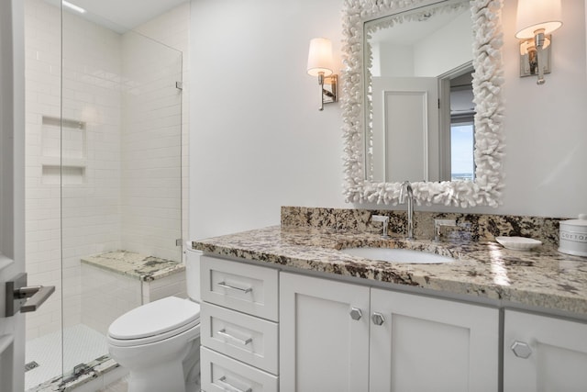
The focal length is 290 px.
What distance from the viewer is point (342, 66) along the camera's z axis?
5.02 feet

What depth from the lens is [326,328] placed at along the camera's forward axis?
900 millimetres

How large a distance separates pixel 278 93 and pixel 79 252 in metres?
1.82

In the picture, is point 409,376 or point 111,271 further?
point 111,271

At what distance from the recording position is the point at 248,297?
1055mm

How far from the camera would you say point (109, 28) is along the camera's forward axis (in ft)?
7.73

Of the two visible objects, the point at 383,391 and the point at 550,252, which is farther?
the point at 550,252

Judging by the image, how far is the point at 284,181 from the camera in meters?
1.73

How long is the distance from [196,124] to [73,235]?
1.17 metres

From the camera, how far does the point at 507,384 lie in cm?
66

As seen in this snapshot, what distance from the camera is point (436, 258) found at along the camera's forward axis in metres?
1.08

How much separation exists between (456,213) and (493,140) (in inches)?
12.5

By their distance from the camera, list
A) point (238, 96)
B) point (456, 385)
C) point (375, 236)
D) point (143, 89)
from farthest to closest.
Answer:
point (143, 89) > point (238, 96) > point (375, 236) > point (456, 385)

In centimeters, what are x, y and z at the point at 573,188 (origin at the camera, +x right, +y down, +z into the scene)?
(100, -3, 105)

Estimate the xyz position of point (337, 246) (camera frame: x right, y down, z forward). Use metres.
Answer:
(0.17, 0.20, 1.15)

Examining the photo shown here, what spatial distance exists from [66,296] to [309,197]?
1.89 metres

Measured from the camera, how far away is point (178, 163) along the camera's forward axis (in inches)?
89.4

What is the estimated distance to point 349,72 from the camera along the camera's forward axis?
146 centimetres

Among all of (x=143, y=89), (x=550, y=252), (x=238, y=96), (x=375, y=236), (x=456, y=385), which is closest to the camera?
(x=456, y=385)

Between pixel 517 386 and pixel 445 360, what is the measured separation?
5.7 inches

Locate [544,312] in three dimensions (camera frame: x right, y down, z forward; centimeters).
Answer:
(54, 25, 64)

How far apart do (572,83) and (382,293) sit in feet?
3.39

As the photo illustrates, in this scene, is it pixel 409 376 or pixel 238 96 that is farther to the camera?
pixel 238 96
